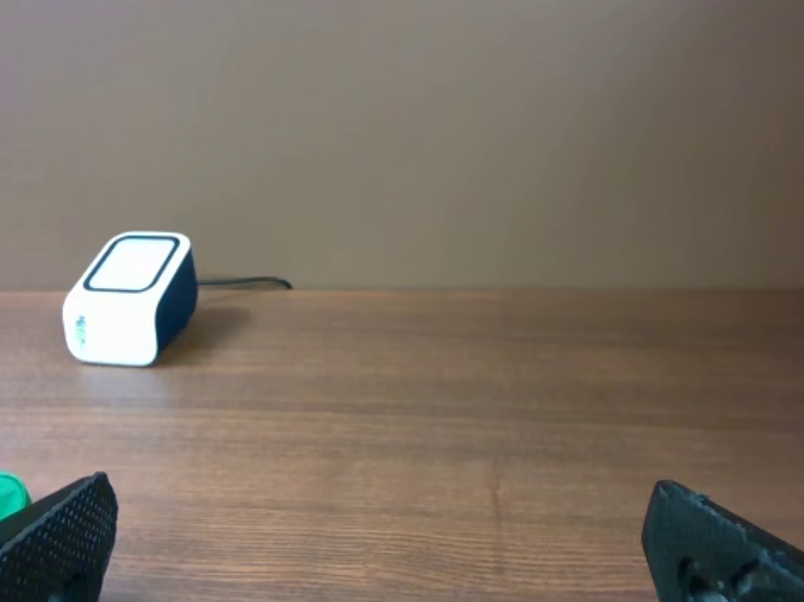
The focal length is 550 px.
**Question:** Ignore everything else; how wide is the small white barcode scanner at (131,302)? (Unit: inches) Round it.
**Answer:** Maybe 4 in.

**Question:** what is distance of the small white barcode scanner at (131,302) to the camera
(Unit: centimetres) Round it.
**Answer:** That's 48 cm.

